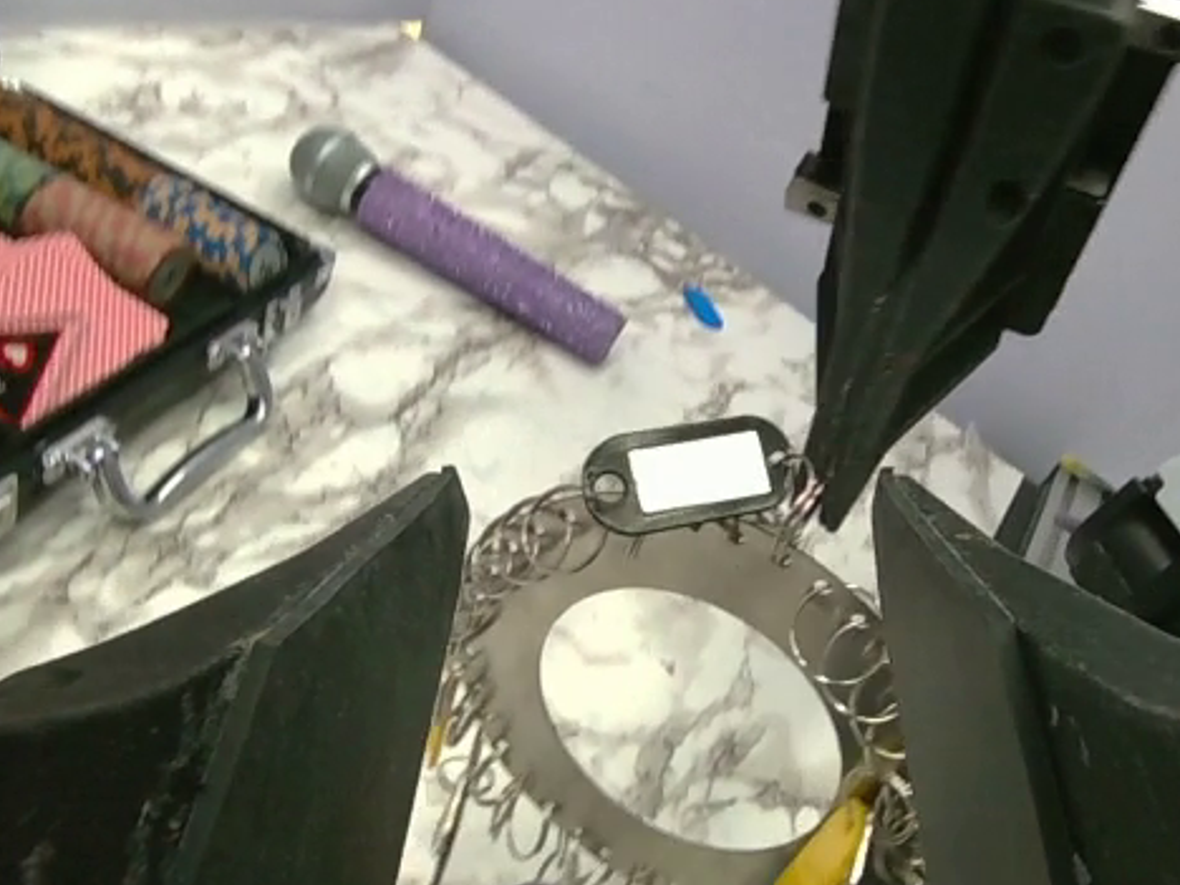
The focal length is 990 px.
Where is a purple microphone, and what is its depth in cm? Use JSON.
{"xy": [336, 172], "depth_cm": 62.0}
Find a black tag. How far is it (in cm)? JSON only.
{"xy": [1, 369], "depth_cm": 40.4}
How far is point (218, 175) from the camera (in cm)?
62.1
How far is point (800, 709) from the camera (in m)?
0.49
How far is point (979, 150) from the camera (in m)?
0.20
